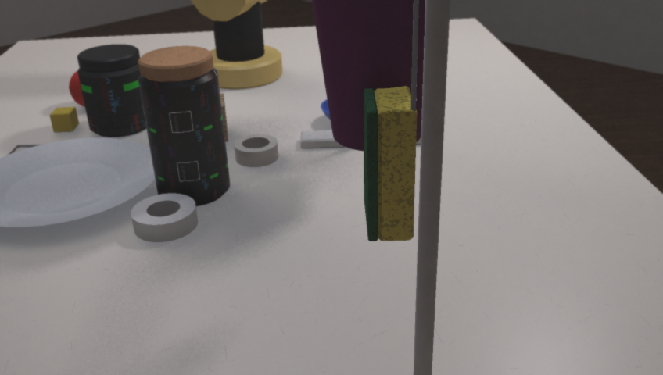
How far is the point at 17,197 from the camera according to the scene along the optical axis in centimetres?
71.4

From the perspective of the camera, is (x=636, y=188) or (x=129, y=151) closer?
(x=636, y=188)

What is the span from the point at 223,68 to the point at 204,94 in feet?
1.188

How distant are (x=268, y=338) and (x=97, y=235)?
0.236 metres

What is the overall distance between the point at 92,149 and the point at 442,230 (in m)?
0.429

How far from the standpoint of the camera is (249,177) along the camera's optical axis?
74.6 centimetres

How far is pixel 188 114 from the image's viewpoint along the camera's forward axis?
64.0 cm

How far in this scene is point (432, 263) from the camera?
0.338 m

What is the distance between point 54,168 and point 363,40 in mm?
514

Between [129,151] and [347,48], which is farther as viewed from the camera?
[129,151]

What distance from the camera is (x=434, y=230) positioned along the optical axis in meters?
0.330

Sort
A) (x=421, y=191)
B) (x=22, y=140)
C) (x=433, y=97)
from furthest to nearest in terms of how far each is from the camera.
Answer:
(x=22, y=140) > (x=421, y=191) > (x=433, y=97)

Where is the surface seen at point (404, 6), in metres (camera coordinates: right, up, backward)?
(0.041, 0.102, -0.380)

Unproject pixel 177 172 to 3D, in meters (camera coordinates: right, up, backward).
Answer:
(-0.151, 0.015, -0.667)

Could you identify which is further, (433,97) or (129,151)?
(129,151)

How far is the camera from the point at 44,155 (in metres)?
0.788

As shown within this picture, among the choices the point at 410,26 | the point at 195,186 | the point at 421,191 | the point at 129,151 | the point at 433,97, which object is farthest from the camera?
the point at 129,151

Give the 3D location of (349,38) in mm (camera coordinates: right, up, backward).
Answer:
(10, 86, -393)

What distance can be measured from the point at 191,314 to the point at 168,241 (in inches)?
4.63

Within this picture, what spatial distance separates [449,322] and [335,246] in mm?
141

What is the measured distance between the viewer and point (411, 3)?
1.249ft

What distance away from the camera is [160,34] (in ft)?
4.257

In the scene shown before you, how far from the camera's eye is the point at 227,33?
0.991 m
